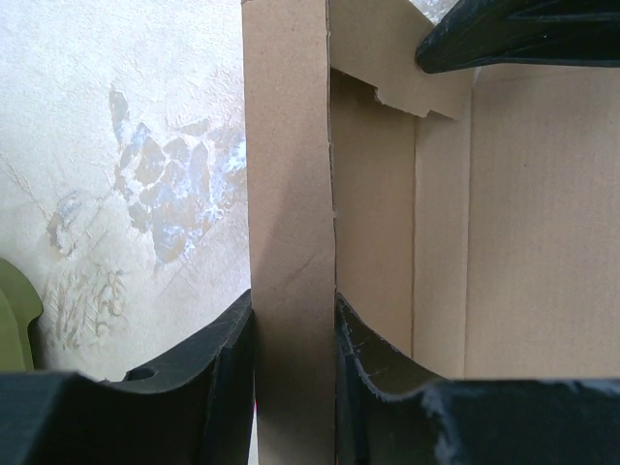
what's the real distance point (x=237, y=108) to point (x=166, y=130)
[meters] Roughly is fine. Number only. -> 0.05
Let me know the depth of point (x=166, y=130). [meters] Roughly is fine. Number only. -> 0.24
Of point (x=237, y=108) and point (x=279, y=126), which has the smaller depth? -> point (x=279, y=126)
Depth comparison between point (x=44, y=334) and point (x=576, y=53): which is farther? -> point (x=44, y=334)
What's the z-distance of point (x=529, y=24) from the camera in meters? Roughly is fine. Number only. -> 0.11
